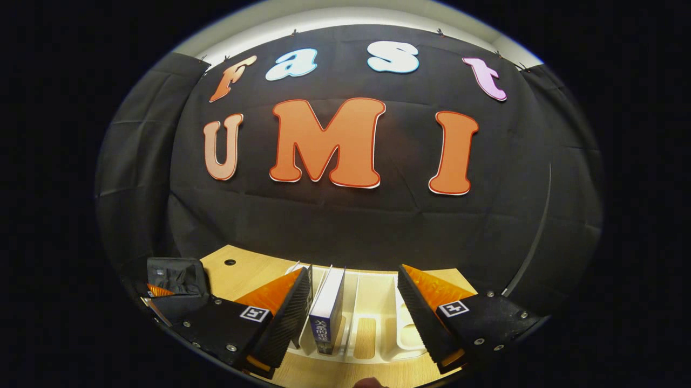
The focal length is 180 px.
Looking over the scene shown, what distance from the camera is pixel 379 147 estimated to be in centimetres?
44.7

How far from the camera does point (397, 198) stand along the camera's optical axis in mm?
484

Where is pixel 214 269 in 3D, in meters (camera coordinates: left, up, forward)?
(0.516, -0.314, 0.473)

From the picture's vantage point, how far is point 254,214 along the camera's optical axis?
1.956 ft

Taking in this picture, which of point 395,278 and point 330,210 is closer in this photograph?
point 395,278

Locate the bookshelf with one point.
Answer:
(378,334)

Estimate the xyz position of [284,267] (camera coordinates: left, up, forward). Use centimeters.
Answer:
(24.1, -30.7, 60.3)

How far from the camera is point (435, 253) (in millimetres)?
528

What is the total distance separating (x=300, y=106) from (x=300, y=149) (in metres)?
0.158

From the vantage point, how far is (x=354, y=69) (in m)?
0.397

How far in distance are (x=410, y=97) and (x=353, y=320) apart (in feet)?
2.243

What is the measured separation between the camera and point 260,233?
622 millimetres

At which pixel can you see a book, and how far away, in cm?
(326, 310), 16.6 cm

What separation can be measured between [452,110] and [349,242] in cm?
58.3

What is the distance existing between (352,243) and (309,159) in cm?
33.6

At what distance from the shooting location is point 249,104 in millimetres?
478

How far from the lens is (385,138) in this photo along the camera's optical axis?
1.433 feet

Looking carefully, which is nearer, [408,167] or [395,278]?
[395,278]
